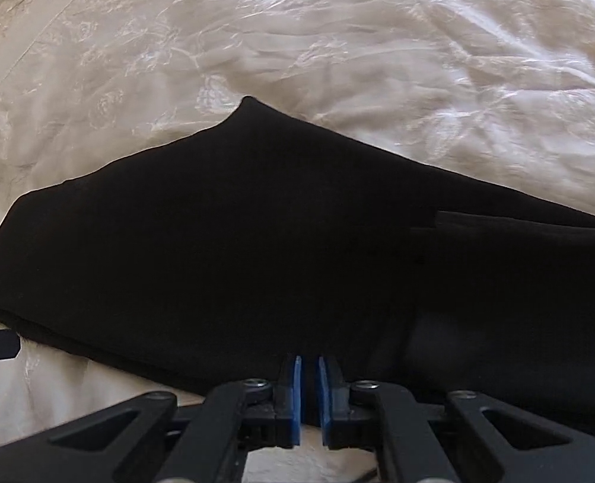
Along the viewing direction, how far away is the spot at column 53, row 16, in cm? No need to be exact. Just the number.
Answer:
62
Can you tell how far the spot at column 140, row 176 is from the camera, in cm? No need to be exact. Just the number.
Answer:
34
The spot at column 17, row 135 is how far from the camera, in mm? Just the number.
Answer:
502
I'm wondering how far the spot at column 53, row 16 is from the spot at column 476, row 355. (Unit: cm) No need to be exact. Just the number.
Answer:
81
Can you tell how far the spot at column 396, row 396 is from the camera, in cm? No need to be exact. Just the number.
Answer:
9
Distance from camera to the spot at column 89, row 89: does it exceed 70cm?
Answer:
Nope
